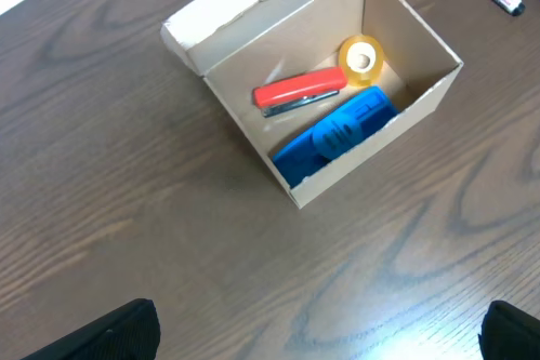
**To be centred horizontally in the shot, must the tape roll at [360, 57] move to the right or to the left?
A. right
B. left**
B

**What lateral direction should the gripper take to approach the blue magnetic whiteboard duster at [363, 115]?
A. left
B. right**
B

**Relative to the photo, should the blue magnetic whiteboard duster at [363, 115] be pushed down or up so it arrives at the tape roll at [360, 57]?
A. up
B. down**
A

